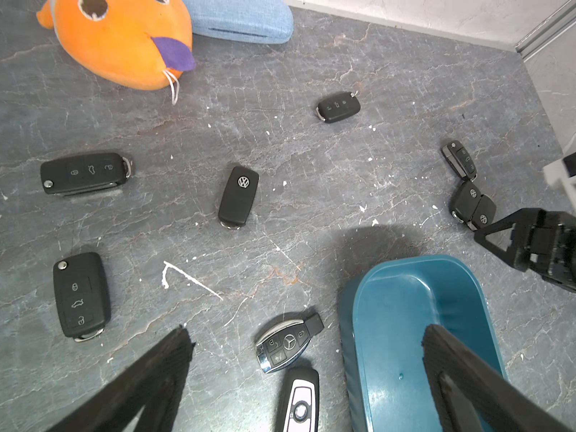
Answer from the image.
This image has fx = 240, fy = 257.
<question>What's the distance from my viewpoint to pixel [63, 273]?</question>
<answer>About 22.7 centimetres</answer>
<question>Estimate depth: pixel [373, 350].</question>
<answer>About 28.0 centimetres</answer>
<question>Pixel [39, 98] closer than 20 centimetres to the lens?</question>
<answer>Nope</answer>
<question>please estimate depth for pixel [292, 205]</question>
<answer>About 30.4 centimetres</answer>
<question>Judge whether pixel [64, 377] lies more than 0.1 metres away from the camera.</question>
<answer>Yep</answer>
